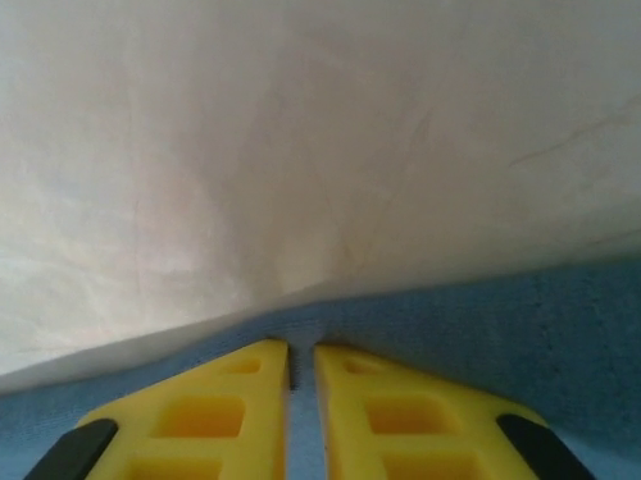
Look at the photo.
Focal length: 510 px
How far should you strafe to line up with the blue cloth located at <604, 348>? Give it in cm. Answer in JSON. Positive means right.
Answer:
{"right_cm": 3.9}
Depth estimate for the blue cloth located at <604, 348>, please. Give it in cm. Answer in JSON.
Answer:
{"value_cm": 6.5}
